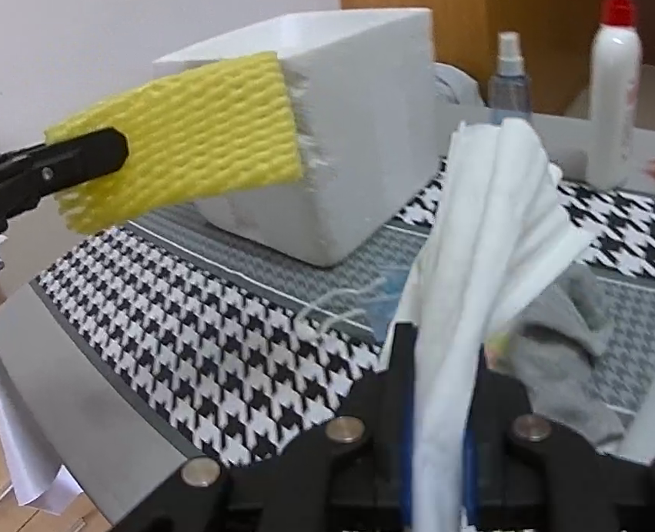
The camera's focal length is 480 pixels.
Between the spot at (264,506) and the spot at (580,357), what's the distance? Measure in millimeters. 209
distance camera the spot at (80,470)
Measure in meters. 0.247
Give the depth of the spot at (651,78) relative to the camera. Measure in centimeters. 257.9
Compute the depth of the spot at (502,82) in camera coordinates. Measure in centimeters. 39.8
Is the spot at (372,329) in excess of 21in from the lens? no
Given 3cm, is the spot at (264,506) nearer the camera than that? no
